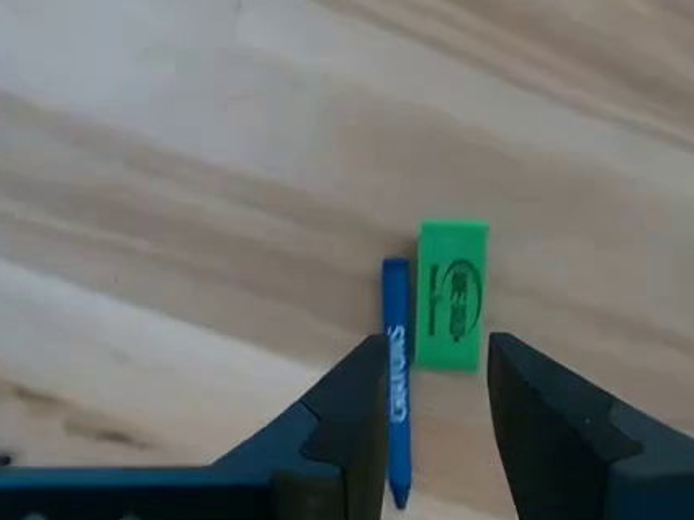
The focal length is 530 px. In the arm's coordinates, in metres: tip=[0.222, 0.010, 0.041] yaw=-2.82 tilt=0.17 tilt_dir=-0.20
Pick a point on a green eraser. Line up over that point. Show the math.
Green eraser: at (452, 293)
Spot straight below the gripper: (455, 284)
Offset right in the image: about -0.001 m
Offset up in the image: about -0.003 m
Image right, in the arm's axes = (cos(yaw), sin(yaw)) = (cos(-2.82), sin(-2.82)) = (-0.949, -0.316)
Image up, in the arm's axes = (-sin(yaw), cos(yaw)) = (0.316, -0.949)
Move = offset right * image right + offset up * image up = -0.001 * (-0.949, -0.316) + (-0.003) * (0.316, -0.949) = (0.000, 0.003) m
Goal = tip + move = (0.222, 0.010) + (0.000, 0.003) = (0.222, 0.013) m
Distance to move = sqrt(0.000^2 + 0.003^2) = 0.003 m
Already lined up (within 0.02 m)? 0.003 < 0.02, so yes
